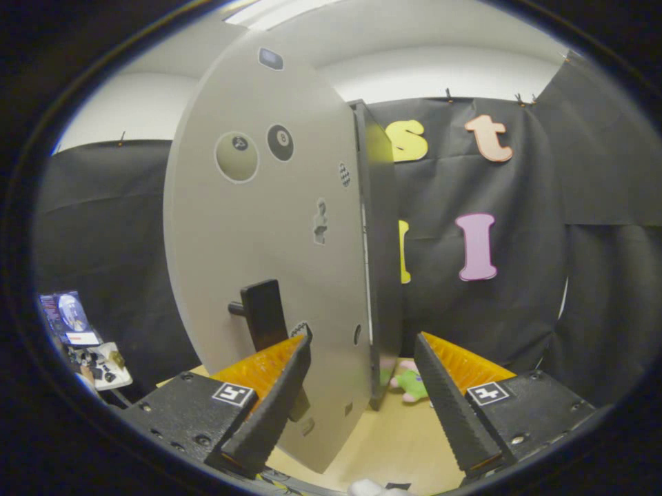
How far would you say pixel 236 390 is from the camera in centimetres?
6.8

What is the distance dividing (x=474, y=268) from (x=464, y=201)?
27.9cm

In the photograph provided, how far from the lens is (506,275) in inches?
23.86

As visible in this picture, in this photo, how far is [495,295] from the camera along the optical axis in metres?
0.63

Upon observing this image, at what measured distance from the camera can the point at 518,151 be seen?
52.9 cm

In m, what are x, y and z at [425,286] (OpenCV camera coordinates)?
(0.347, 0.166, 0.757)

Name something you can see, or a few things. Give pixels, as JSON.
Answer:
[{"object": "wooden table", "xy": [387, 441]}]

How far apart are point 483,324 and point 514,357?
11.01 inches

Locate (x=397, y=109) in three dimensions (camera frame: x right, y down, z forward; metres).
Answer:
(0.263, -0.698, 0.749)

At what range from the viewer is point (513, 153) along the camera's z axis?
0.55m

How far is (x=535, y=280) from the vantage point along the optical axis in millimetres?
543

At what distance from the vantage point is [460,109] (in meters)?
0.62

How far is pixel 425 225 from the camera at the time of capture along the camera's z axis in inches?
29.35

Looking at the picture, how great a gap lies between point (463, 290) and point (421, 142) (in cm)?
66.4

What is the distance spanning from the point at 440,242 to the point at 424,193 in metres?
0.21
